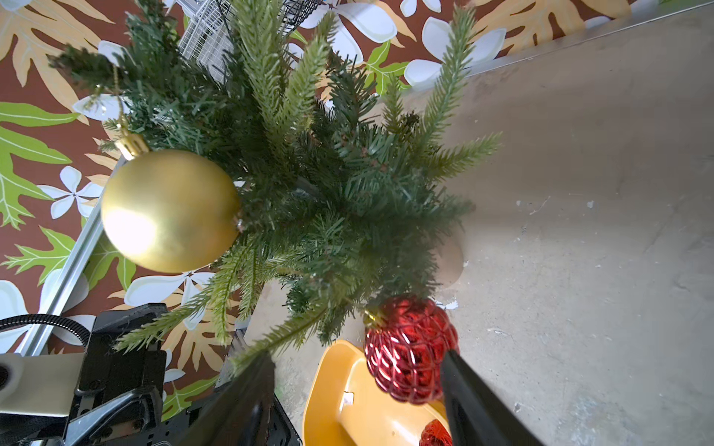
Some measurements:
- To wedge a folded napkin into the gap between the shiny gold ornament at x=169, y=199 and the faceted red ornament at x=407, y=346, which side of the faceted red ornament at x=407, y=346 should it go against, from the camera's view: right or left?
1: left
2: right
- 1: left
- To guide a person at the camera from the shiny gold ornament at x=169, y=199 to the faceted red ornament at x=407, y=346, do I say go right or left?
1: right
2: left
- 1: right
